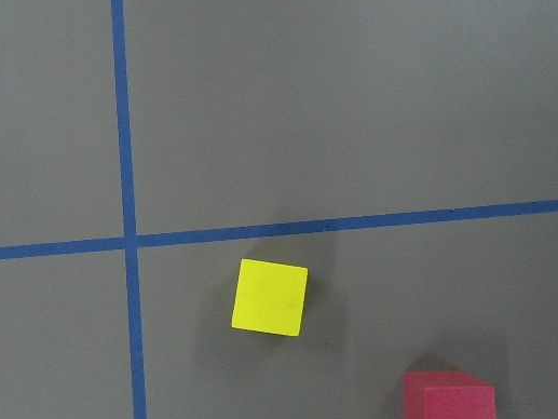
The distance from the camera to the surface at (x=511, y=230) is 426 mm.
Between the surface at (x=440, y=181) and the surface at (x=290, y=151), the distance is 128 mm.
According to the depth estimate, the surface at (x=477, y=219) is 425 mm from the camera.
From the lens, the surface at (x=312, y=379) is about 404 mm away.
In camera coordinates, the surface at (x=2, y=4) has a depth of 417 mm.
